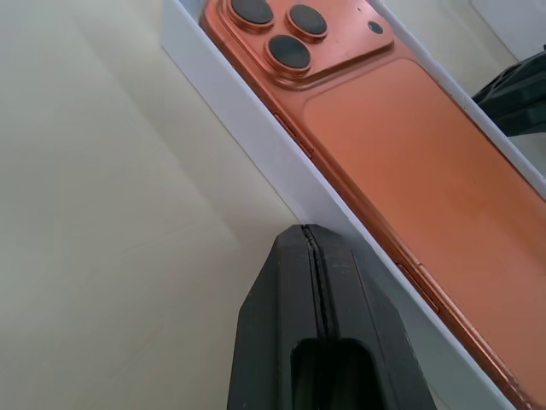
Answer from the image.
The surface at (382, 14) — depth?
A) 15 centimeters B) 24 centimeters
A
Distance of the surface at (136, 186) from the lens?
A) 6 centimeters B) 14 centimeters C) 4 centimeters D) 9 centimeters
D
please estimate depth for the surface at (502, 252)
A) 1 centimeter B) 10 centimeters C) 5 centimeters D) 3 centimeters
B
Estimate the camera's range to the surface at (297, 100).
A) 2 centimeters B) 5 centimeters C) 10 centimeters D) 1 centimeter
C
nearer the camera? the surface at (42, 371) or the surface at (134, 189)
A) the surface at (134, 189) B) the surface at (42, 371)
B
Let me know the depth of the surface at (85, 58).
A) 10 centimeters B) 5 centimeters
A
Compute the norm of the vector from the surface at (134, 189) to the surface at (297, 100).
A) 5 centimeters B) 19 centimeters C) 10 centimeters
A
